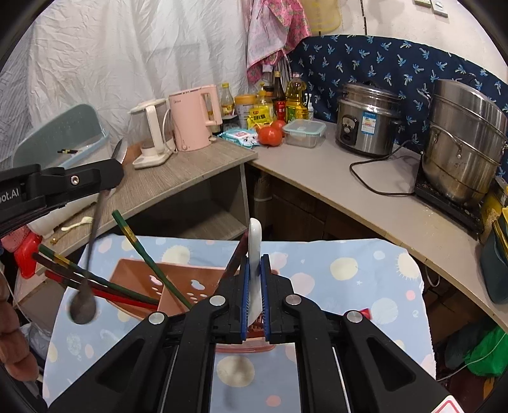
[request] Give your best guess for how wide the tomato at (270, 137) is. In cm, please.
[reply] 9.2 centimeters, roughly.
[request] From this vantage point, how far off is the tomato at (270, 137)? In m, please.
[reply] I'd estimate 0.690 meters.
